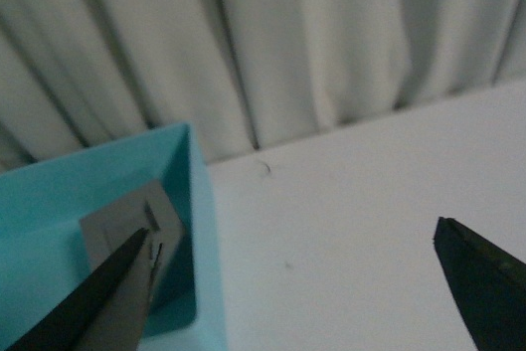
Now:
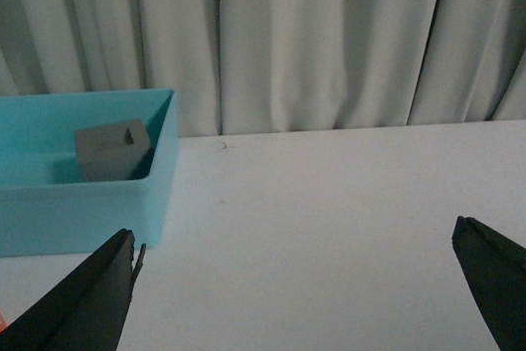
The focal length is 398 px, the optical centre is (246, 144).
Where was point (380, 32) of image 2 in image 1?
out of view
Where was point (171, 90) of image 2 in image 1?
[186, 125]
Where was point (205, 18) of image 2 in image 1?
[206, 21]
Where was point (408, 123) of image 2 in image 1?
[494, 80]
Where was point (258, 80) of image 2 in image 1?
[293, 80]
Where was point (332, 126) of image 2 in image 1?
[394, 105]
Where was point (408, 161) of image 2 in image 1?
[513, 145]
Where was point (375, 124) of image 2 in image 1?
[451, 91]
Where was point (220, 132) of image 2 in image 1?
[256, 146]
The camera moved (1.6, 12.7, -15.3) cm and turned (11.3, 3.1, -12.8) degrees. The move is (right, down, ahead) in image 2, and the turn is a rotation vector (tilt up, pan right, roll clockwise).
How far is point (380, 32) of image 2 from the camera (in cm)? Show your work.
In image 1: out of view, so can't triangulate
Depth: about 57.9 cm
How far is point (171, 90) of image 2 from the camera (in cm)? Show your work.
In image 1: (186, 125)
Lens distortion: small
With the camera's turn undone = (186, 125) rotated by (-11.3, -3.1, 12.8) degrees = (160, 188)
Disparity in y = 188 - 90 = 98 px
Pixels from centre = 188 - 144 = 44 px
Depth = (focal length * move down - pixels from centre * move ahead) / disparity = (398 * 12.7 - 44 * (-15.3)) / 98 = (5054.6 - (-673.2)) / 98 = 5727.8 / 98 = 58.4 cm
